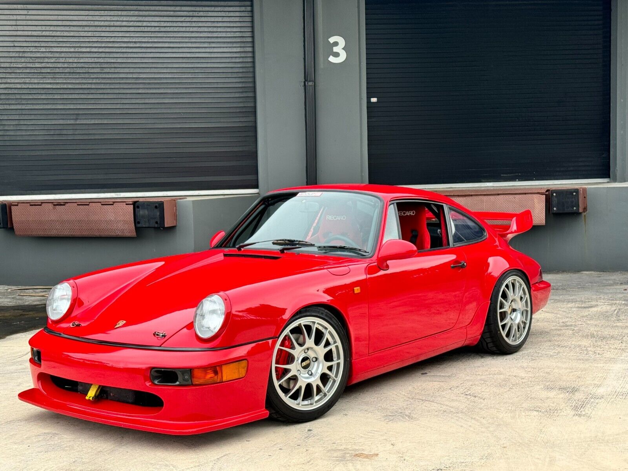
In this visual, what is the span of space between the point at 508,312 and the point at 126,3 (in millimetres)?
7073

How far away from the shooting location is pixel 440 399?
4.25m

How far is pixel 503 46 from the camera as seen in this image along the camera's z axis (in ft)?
33.9

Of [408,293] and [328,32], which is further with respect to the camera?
[328,32]

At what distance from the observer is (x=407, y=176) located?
34.2ft

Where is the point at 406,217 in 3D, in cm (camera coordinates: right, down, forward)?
(61, -12, 480)

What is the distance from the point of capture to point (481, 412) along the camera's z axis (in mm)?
3980

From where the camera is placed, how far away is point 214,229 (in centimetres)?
952

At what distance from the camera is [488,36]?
406 inches

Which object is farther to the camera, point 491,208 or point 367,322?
point 491,208

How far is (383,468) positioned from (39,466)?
1.55m

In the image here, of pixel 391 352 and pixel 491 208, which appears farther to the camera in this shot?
pixel 491 208

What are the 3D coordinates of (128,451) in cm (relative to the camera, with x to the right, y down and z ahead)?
(-87, 102, 345)

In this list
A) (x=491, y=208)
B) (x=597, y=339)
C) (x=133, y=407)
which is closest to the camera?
(x=133, y=407)

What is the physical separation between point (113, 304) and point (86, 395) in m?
0.51

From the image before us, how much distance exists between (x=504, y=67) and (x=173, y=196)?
16.4 ft

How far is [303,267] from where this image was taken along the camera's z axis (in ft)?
13.2

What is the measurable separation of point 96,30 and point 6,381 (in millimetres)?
6342

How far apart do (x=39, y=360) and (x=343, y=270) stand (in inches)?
66.9

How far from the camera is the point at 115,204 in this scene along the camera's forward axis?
909 centimetres

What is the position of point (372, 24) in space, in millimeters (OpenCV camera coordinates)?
(815, -2932, 10156)

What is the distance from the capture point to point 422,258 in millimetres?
4664

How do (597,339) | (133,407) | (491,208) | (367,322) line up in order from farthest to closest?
(491,208) → (597,339) → (367,322) → (133,407)
